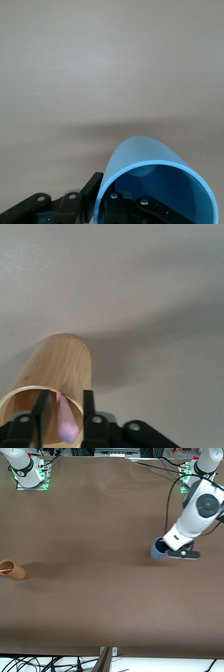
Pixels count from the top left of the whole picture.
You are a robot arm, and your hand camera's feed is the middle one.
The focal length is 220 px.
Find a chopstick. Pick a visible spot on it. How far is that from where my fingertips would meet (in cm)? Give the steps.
Where the fingertips would meet: pixel (67, 403), depth ~ 16.4 cm
Chopstick: pixel (68, 425), depth ~ 14.5 cm
Forward = object depth - fingertip depth = 14.5 - 16.4 = -1.9 cm
Right of the fingertips ~ 0.1 cm
Down from the fingertips ~ 0.8 cm
Distance = sqrt(forward**2 + right**2 + down**2) = sqrt((-1.9)**2 + 0.1**2 + 0.8**2) = 2.1 cm
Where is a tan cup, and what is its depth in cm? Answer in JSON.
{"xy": [61, 362], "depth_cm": 21.7}
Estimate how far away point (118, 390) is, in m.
0.318
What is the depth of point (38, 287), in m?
0.281
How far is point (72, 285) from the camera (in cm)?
27.8
